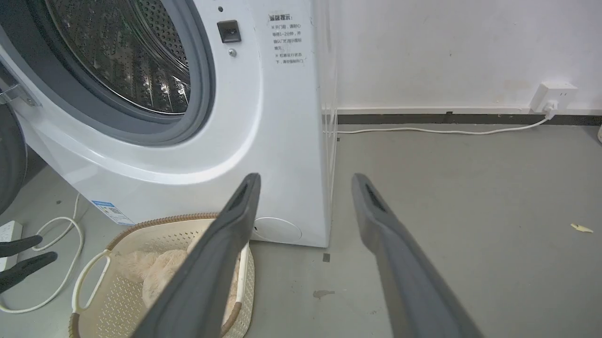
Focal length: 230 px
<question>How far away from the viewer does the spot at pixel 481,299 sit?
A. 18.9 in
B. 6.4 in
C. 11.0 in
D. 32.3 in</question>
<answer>A</answer>
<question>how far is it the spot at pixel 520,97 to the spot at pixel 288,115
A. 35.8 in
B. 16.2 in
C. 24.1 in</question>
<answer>A</answer>
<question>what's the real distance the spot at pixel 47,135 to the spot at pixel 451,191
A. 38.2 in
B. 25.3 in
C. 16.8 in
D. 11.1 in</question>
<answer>A</answer>
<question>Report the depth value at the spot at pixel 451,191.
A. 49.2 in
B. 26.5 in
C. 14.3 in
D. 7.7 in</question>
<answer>B</answer>
